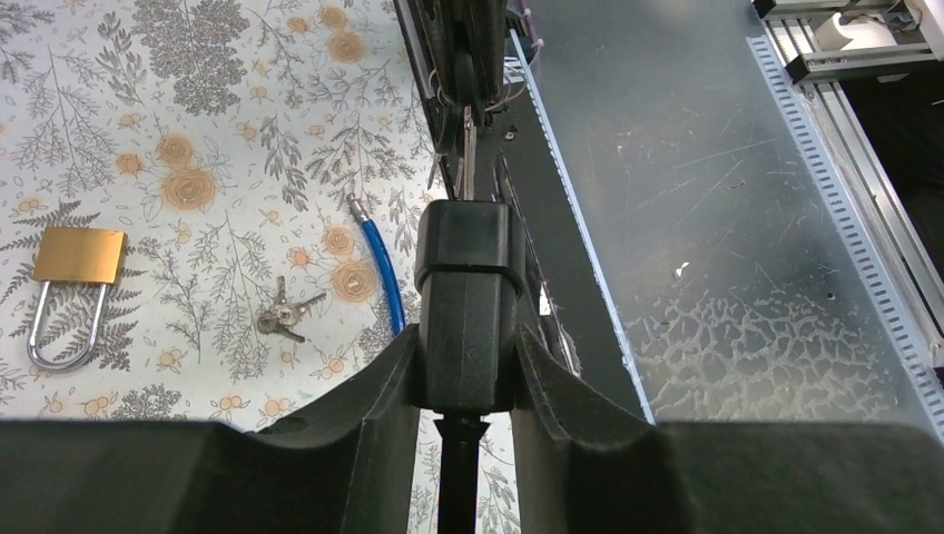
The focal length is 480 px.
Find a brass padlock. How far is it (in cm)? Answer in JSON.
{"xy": [80, 250], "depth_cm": 38.3}
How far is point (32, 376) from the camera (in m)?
0.366
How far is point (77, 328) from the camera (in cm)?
38.1
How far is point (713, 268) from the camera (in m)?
0.530
